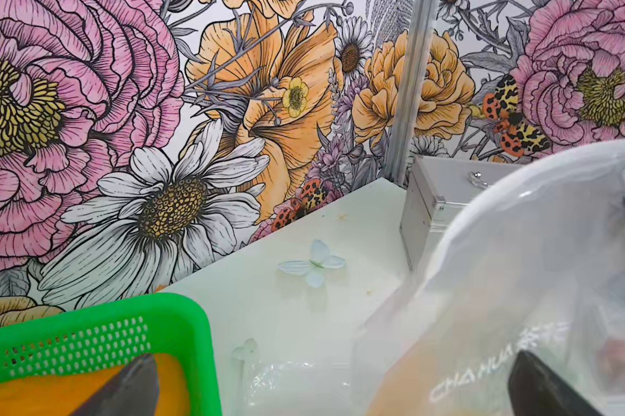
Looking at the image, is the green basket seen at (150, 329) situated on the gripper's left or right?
left
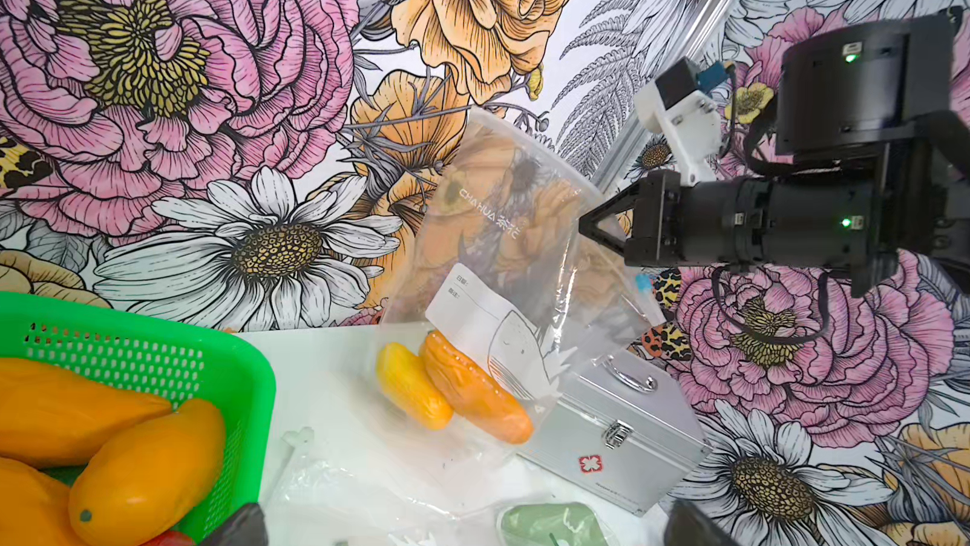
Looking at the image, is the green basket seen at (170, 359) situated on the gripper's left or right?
left
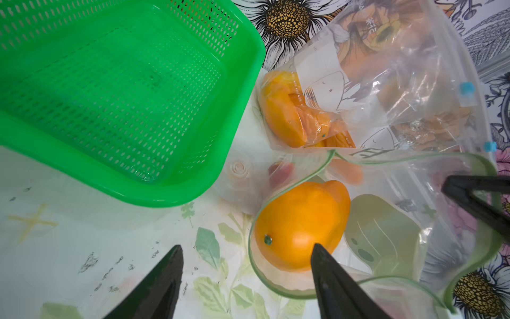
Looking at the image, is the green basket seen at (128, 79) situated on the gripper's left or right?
left
